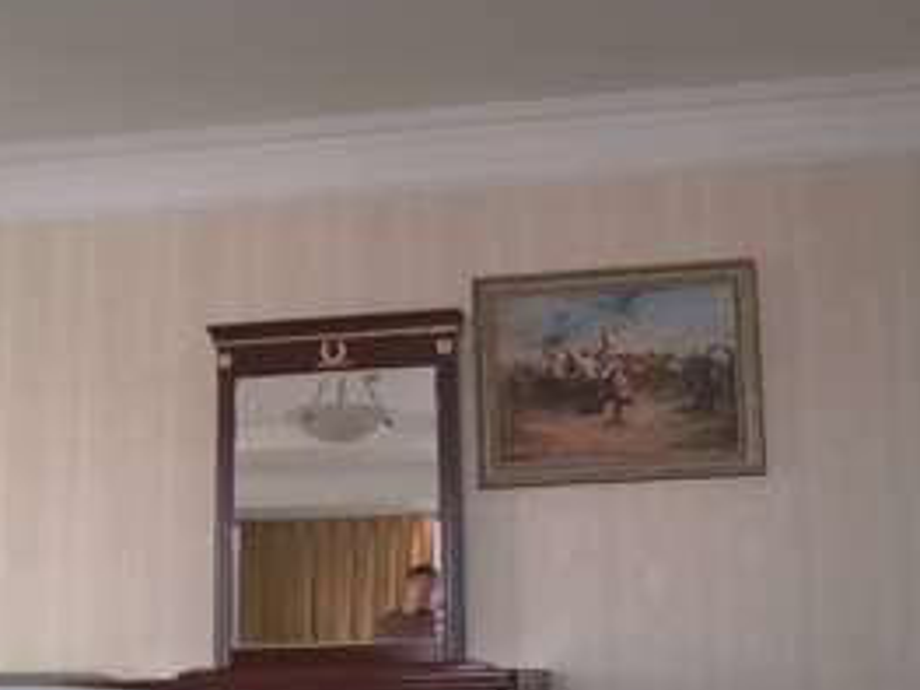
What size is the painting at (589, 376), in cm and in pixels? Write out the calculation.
Actual size ≈ 77.1 cm
Edge pixels: (479, 382), (758, 367)
Size in pixels = √((758 - 479)² + (382 - 367)²) = 279 px
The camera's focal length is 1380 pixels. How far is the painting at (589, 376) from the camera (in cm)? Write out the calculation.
Depth = focal length · actual size / size in pixels = 1380 · 77.1 / 279 = 381.4 cm
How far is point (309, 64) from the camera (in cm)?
358.6
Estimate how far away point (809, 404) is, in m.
3.71
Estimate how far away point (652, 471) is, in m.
3.74
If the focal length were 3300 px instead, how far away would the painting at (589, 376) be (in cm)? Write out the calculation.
Depth = focal length · actual size / size in pixels = 3300 · 77.1 / 279 = 911.9 cm
